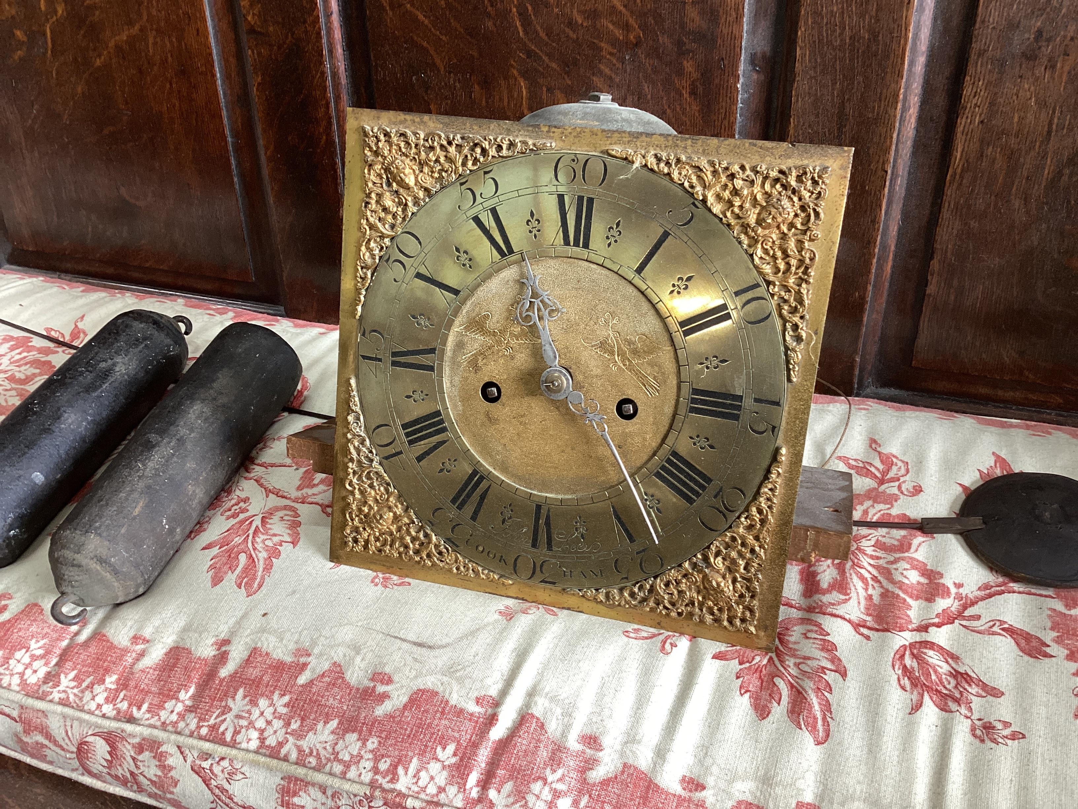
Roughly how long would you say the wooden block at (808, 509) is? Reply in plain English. I make the wooden block at (808, 509) about 35 cm.
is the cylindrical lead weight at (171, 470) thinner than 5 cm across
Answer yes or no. No
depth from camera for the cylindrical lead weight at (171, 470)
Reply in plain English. Somewhere near 80 cm.
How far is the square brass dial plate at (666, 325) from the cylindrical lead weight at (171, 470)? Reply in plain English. It's about 35 cm.
